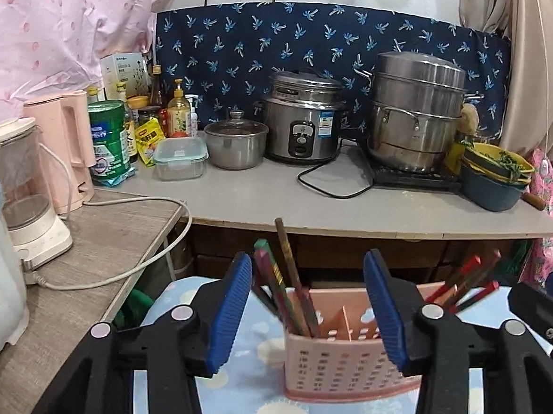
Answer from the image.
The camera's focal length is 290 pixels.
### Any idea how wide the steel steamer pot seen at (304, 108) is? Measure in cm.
22.9 cm

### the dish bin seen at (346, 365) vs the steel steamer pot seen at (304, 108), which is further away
The steel steamer pot

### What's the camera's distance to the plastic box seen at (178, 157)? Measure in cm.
68.7 cm

